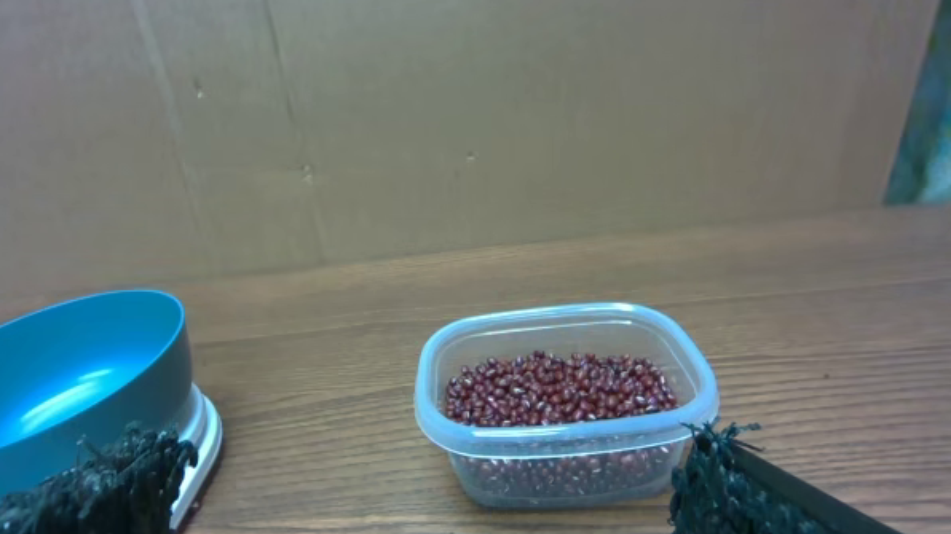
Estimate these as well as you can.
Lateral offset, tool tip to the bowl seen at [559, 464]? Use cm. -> Right: 6 cm
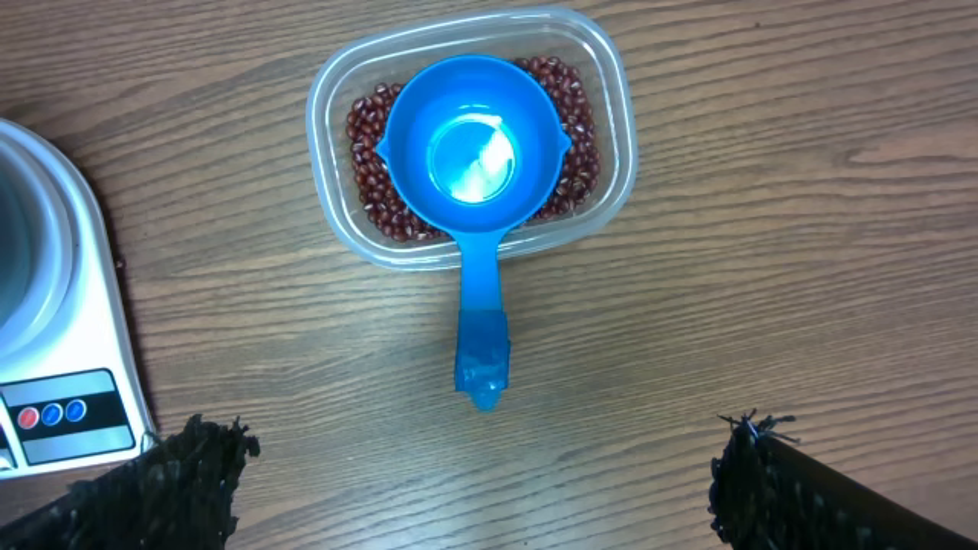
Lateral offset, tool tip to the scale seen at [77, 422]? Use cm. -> Left: 25 cm
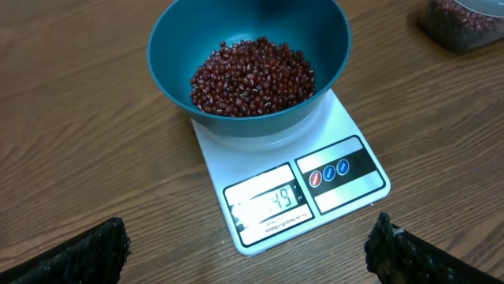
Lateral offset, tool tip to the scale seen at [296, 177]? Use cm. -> Right: 4 cm
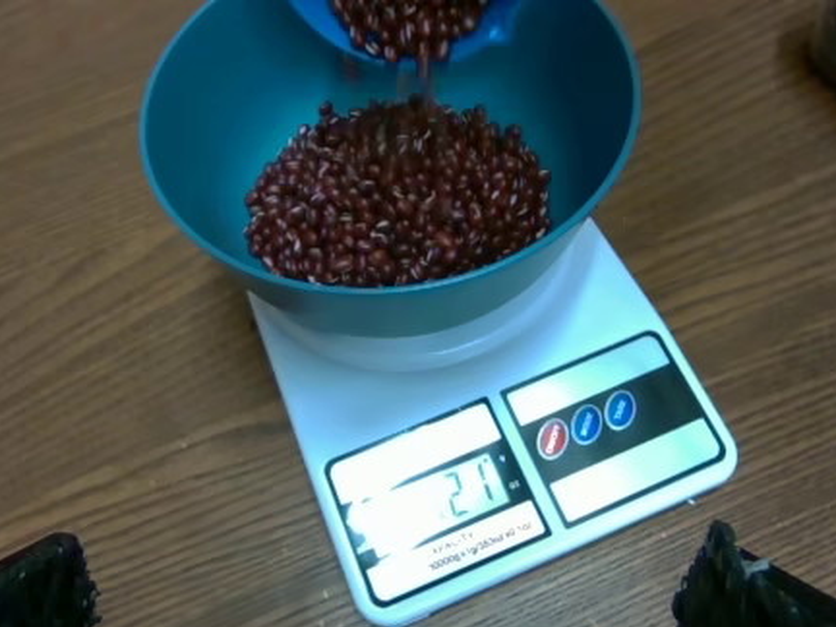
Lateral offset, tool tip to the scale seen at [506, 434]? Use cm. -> Right: 4 cm
